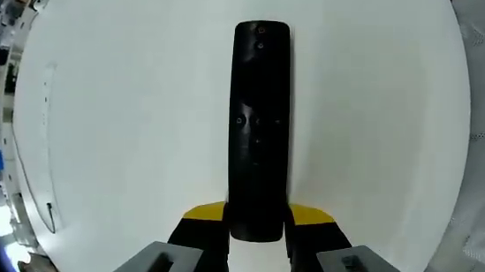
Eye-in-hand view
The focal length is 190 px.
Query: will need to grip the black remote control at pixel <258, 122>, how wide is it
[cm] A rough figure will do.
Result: 4
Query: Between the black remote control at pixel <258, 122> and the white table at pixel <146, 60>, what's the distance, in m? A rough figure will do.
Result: 0.11
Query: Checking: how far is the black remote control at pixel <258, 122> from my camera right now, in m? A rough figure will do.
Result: 0.11
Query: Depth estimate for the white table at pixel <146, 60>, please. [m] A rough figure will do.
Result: 0.13
